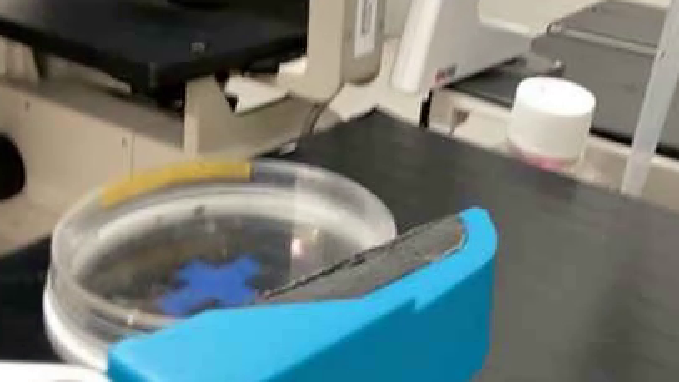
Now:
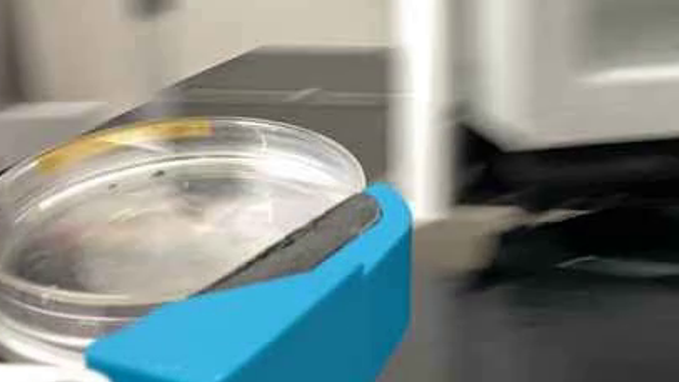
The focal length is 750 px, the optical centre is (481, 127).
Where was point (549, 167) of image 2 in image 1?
out of view
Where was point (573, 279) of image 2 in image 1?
out of view
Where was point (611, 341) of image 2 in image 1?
out of view
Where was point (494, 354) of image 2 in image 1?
out of view
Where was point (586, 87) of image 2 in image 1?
out of view
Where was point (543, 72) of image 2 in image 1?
out of view
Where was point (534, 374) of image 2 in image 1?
out of view
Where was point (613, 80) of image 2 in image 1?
out of view
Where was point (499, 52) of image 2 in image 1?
out of view
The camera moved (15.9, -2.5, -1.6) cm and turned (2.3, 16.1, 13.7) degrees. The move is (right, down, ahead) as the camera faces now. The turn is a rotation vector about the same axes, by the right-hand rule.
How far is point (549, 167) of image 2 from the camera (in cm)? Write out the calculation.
In image 1: out of view, so can't triangulate
Estimated depth ≈ 40.3 cm
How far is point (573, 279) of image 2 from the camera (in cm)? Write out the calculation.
In image 1: out of view, so can't triangulate
Estimated depth ≈ 36.7 cm
